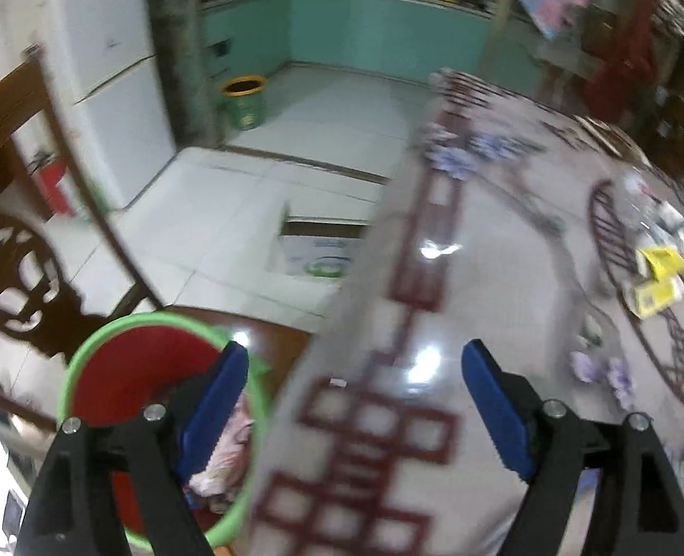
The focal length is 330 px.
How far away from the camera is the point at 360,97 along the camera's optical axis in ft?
6.56

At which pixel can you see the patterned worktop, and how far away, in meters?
(412,454), 0.179 meters

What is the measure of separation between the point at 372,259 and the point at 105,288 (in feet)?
4.20

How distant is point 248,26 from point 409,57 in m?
1.24

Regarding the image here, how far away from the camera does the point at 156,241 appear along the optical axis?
1214 millimetres

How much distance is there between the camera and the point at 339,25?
77.54 inches

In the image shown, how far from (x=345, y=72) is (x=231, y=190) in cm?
164.3

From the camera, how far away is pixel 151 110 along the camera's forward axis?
1.22 metres

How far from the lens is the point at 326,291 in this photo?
3.652 feet

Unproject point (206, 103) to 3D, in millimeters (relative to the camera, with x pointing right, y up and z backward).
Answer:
(-698, 871, -1373)

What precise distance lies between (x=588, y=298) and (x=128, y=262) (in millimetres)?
662

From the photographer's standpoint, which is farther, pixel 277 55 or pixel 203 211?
pixel 277 55

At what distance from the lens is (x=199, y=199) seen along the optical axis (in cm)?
135.6

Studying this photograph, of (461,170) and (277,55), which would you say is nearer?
(461,170)

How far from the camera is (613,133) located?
44.8cm

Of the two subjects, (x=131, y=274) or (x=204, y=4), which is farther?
(x=204, y=4)

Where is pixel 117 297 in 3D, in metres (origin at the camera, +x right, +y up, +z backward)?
(-0.889, -0.089, -1.061)

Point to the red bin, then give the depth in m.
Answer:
(147, 375), 0.341 m

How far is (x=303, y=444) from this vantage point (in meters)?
0.18
